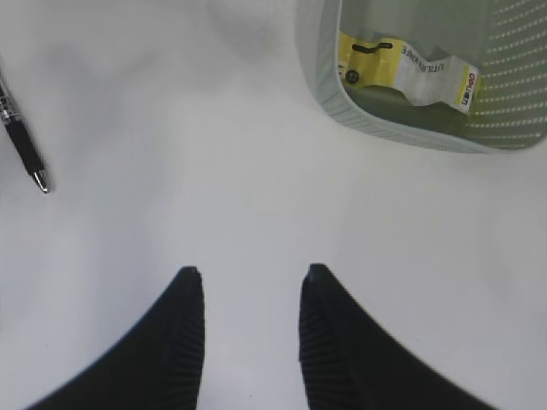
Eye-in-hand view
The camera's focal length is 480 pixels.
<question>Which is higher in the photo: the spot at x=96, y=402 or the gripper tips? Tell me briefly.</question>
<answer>In the photo, the gripper tips appear higher than the spot at x=96, y=402.</answer>
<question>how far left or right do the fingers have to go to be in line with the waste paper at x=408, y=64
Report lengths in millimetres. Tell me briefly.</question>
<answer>Roughly 123 millimeters right.</answer>
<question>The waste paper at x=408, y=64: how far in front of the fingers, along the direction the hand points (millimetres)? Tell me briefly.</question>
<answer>259 millimeters ahead.</answer>
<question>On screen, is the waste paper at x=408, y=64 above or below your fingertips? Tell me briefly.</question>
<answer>The waste paper at x=408, y=64 appears above the fingertips in the photo.</answer>
